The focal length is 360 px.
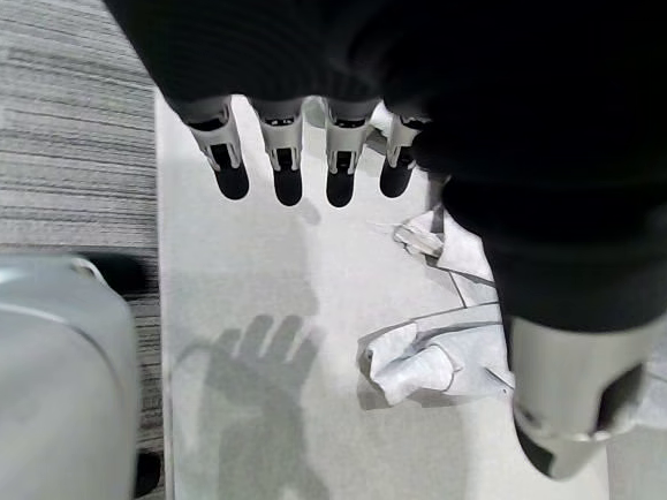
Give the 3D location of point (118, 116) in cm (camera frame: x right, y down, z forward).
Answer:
(-36.3, -22.2, 63.2)

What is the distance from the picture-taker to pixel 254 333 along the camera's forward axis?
0.868 ft

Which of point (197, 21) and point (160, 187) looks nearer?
point (197, 21)

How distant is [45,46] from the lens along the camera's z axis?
600mm

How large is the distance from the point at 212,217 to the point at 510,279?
0.244 meters

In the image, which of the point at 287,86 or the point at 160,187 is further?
the point at 160,187

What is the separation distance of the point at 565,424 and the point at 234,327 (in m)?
0.230

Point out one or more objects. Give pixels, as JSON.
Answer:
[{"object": "cuff", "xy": [423, 364]}]

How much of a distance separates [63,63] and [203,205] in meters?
0.544

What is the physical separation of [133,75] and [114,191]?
0.207m

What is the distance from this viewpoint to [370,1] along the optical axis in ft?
0.174

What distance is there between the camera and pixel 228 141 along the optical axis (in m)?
0.142

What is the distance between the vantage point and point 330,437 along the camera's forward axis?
0.886 feet

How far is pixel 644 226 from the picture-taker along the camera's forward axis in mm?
50

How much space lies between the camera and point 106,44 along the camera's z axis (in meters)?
0.639

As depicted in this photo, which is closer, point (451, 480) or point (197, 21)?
point (197, 21)

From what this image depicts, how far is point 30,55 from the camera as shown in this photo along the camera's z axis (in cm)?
59.0

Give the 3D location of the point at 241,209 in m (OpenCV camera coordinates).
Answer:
(-0.070, -0.031, 0.278)
